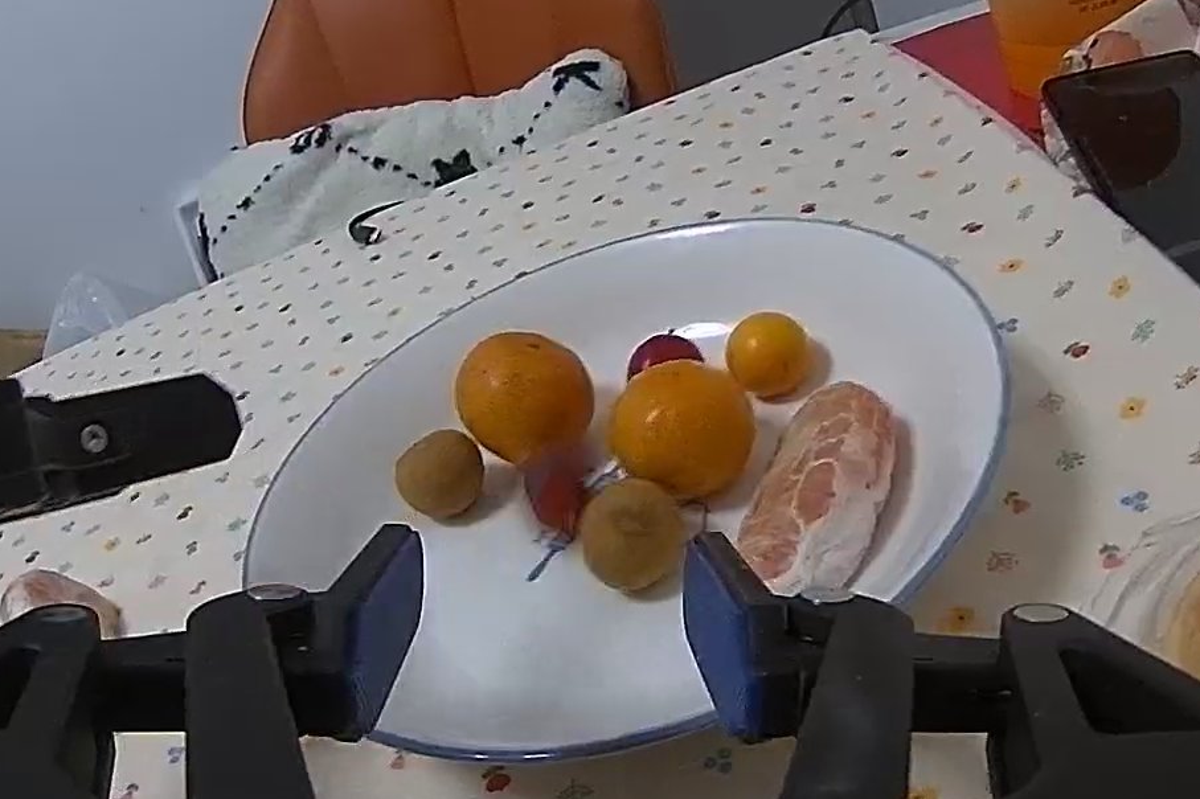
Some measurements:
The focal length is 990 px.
Suppose the image were accidentally flipped horizontally. Would the black phone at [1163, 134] then show up to the right or left of the big orange at [523, 390]?
left
If a robot wrongly reported which side of the big orange at [523, 390] the black phone is on, what did it report, left or right?
left
